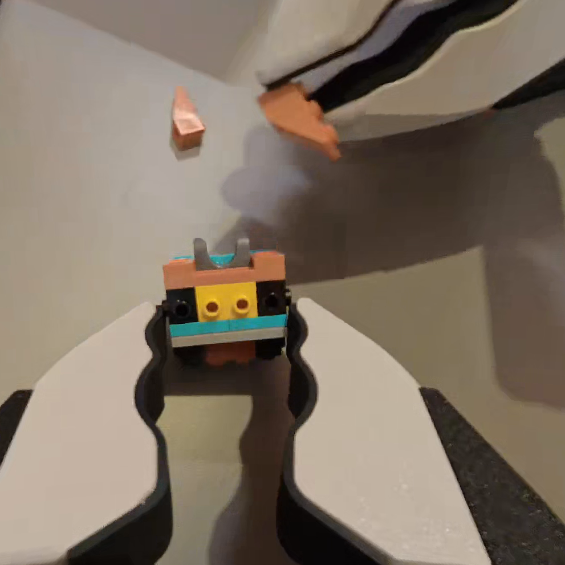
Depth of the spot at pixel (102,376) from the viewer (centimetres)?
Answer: approx. 9.1 centimeters
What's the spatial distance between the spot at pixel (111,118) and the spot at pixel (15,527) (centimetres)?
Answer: approx. 16.3 centimeters
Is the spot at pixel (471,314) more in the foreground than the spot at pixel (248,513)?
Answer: no
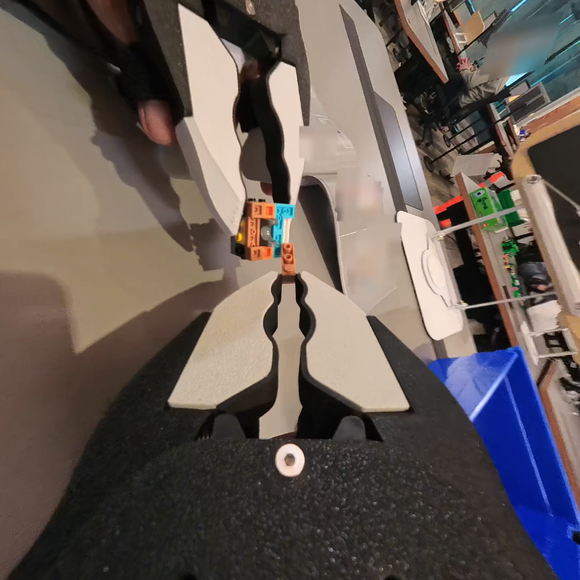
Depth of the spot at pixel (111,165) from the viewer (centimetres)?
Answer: approx. 16.4 centimeters
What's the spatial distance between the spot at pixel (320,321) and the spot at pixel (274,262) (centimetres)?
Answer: approx. 14.5 centimeters
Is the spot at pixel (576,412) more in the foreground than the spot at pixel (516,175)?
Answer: no
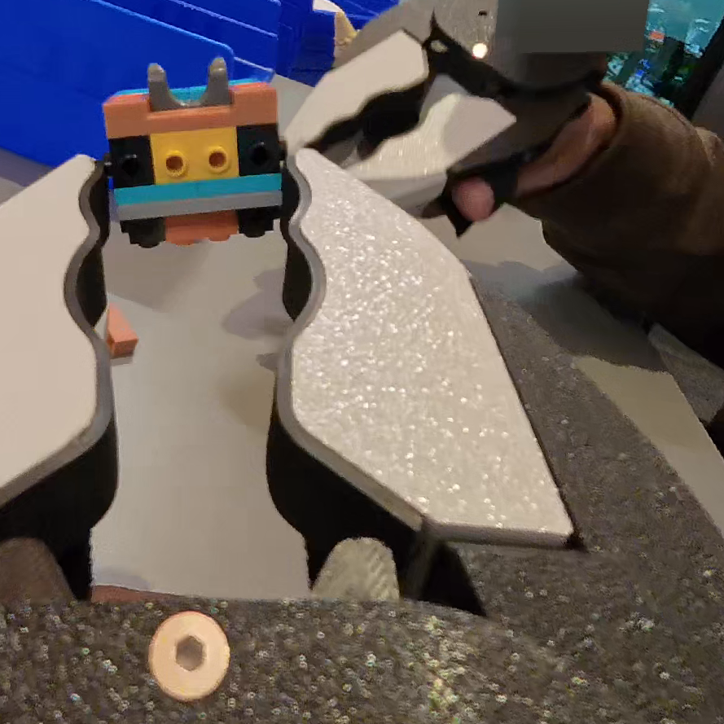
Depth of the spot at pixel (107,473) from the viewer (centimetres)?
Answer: approx. 7.6 centimeters
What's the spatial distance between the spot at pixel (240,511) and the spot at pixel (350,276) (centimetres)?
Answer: approx. 14.8 centimeters
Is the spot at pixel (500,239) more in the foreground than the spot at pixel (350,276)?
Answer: no
